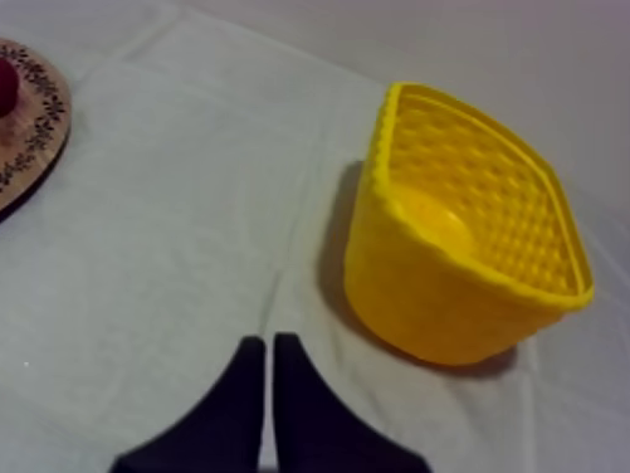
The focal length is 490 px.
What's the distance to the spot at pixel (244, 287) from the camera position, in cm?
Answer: 33.0
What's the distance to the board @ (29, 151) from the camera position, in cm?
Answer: 32.5
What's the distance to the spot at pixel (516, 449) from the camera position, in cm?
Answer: 31.5
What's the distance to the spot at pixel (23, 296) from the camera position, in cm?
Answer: 26.0
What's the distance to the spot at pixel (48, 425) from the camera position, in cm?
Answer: 21.7
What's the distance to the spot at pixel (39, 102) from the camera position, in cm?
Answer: 36.5
